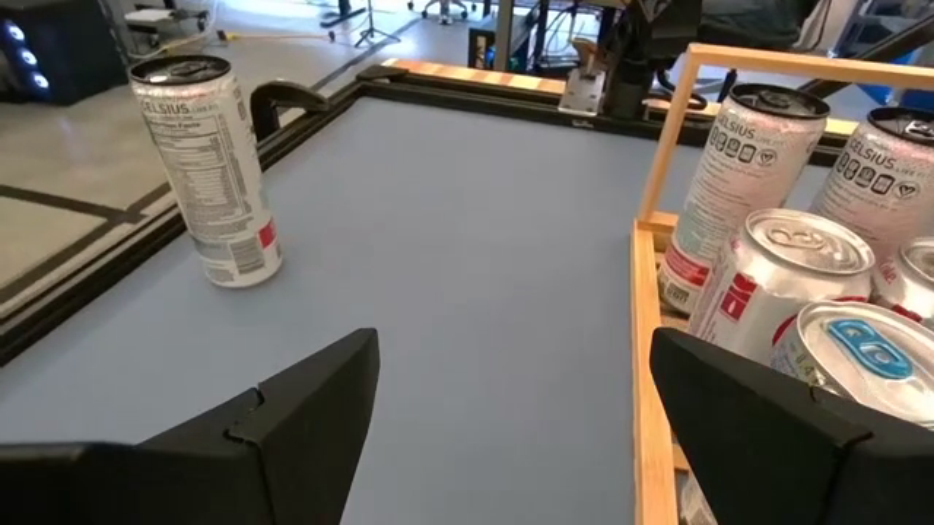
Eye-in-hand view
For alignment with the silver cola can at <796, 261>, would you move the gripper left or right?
right
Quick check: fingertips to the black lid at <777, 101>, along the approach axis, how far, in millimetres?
209
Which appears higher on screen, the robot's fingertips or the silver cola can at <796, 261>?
the silver cola can at <796, 261>
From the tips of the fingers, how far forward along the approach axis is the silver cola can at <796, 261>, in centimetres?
10.3
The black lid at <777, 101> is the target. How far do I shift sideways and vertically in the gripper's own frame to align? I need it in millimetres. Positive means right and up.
+177, +53
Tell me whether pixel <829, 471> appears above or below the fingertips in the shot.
below
